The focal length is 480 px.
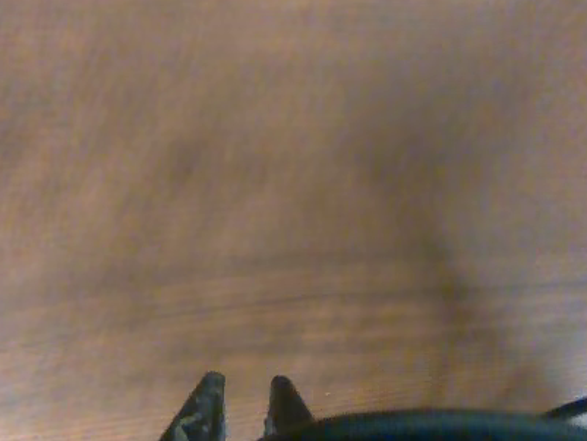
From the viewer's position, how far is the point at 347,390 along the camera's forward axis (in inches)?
8.67

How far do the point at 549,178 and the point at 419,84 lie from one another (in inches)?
3.41

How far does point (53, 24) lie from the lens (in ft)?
0.656

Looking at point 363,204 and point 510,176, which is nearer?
point 363,204

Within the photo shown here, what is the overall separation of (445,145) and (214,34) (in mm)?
126

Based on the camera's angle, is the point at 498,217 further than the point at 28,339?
Yes

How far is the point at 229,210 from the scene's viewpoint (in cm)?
21.3

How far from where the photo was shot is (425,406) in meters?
0.230

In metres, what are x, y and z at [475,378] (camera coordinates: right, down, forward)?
(0.088, 0.078, 0.238)

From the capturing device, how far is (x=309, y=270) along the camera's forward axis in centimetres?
22.1

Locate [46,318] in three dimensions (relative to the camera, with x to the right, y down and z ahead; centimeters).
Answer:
(-10.3, 4.1, 18.8)

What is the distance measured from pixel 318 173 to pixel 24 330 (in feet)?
0.476

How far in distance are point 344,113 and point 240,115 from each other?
51mm

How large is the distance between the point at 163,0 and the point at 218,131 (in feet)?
0.213

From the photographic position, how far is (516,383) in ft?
0.800

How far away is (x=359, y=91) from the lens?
23.6 cm

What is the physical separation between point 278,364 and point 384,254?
0.072 m

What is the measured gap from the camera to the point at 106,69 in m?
0.204

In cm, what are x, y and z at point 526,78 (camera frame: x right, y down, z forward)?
(12.3, -7.5, 26.3)

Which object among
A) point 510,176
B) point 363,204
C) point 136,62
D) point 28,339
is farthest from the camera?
point 510,176

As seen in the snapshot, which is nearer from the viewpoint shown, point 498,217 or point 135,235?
point 135,235

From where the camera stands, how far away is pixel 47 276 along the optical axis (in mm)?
190

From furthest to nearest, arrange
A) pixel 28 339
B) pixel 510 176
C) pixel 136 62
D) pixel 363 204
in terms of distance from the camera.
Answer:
pixel 510 176 → pixel 363 204 → pixel 136 62 → pixel 28 339
